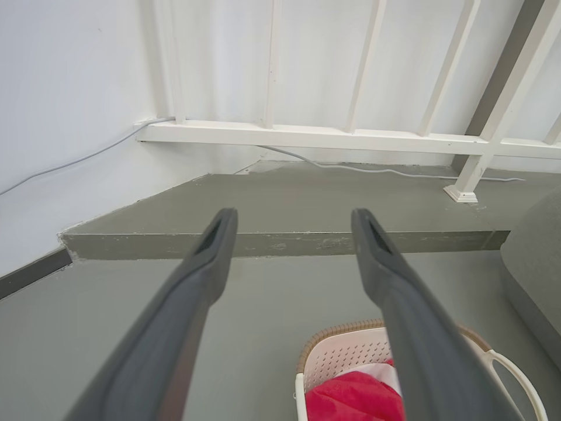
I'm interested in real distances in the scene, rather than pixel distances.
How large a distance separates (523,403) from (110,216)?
86.2 cm

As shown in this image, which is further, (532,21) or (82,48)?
(532,21)

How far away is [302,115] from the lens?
2.914 feet

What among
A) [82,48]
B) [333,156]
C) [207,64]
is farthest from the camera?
[333,156]

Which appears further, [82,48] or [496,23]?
[496,23]

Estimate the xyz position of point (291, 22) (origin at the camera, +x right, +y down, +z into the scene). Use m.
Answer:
(0.028, -0.493, 0.722)

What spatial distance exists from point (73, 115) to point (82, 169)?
0.108 meters

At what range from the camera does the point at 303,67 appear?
80.0 centimetres

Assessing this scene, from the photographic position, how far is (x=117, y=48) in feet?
1.610

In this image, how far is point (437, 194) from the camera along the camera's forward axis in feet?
2.760

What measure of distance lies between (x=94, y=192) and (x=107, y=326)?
0.887ft

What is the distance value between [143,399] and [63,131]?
0.588 meters

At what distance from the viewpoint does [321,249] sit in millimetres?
692

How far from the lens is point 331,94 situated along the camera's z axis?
85.8cm

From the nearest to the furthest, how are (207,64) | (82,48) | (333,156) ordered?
(82,48), (207,64), (333,156)

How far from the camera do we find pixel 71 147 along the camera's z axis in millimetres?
511

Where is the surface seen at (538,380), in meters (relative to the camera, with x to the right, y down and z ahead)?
(0.470, 0.311, 0.495)

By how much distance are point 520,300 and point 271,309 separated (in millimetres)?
502

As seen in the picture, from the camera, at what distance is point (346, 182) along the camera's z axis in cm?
84.4

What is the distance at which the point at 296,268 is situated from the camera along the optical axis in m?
0.664

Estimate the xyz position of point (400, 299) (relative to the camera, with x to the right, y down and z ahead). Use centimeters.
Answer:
(3.0, 2.2, 7.2)

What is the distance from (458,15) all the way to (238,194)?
0.795 m
